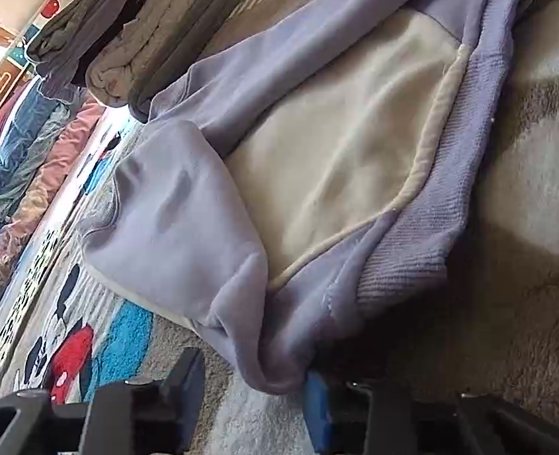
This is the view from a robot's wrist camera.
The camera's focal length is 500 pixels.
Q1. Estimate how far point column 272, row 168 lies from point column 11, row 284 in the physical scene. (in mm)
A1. 1076 millimeters.

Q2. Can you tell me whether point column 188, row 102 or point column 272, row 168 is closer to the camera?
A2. Point column 272, row 168.

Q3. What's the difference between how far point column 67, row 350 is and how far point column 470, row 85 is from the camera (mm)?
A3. 205 millimeters.

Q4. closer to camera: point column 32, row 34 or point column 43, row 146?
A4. Point column 43, row 146.

